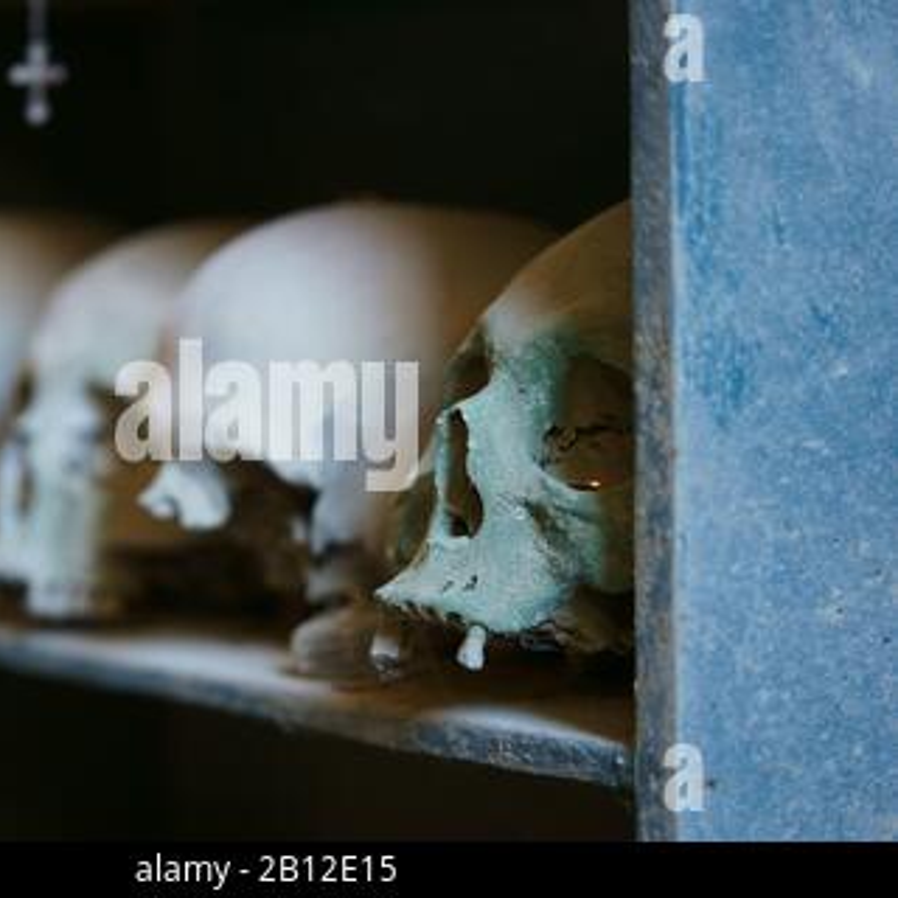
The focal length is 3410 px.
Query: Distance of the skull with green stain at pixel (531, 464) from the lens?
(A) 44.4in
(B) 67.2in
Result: A
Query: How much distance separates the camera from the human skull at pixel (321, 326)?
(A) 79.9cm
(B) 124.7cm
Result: B
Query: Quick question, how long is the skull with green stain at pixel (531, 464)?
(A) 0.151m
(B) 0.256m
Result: A
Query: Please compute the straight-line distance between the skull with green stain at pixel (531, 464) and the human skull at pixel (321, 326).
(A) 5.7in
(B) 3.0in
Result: A
